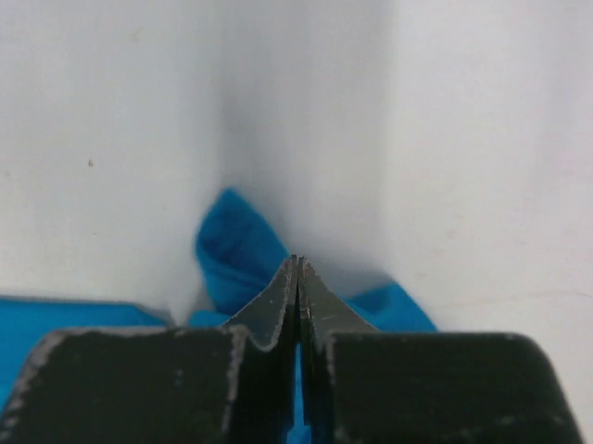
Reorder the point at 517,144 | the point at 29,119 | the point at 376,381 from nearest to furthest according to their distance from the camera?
the point at 376,381, the point at 29,119, the point at 517,144

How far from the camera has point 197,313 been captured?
179mm

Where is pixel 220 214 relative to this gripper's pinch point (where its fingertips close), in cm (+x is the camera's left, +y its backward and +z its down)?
(3.6, -2.0, -2.2)

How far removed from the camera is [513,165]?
7.06 inches

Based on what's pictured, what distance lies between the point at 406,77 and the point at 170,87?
0.105 metres

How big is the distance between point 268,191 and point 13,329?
0.140m

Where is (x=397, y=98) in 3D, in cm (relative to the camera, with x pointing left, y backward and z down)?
(-4.4, -16.6, -5.8)

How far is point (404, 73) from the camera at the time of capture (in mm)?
164

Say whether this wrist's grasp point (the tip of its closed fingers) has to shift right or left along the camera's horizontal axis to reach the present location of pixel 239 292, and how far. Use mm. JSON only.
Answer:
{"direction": "left", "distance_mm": 28}

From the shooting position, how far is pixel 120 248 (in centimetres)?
17.0

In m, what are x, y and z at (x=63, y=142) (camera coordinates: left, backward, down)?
(0.104, -0.157, -0.036)

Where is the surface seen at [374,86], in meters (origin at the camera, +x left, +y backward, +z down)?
(-0.034, -0.164, -0.063)

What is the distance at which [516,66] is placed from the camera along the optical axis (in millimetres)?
168

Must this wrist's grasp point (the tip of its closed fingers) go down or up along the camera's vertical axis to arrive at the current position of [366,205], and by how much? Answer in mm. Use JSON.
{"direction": "up", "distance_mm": 26}

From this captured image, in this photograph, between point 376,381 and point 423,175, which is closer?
point 376,381

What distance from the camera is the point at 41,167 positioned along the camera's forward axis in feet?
0.519

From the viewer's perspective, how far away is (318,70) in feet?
0.526

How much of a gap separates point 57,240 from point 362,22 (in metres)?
0.170

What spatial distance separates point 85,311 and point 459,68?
8.30 inches

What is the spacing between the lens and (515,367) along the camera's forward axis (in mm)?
32

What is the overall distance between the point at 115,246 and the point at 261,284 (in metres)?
0.071

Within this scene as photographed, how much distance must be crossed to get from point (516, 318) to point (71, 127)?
24.3 cm

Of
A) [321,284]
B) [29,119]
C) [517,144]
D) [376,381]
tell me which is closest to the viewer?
[376,381]

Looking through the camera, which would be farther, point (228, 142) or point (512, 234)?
point (512, 234)

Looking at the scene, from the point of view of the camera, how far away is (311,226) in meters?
0.176

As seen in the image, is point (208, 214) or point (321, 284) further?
point (208, 214)

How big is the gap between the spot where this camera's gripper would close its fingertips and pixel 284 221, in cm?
3.1
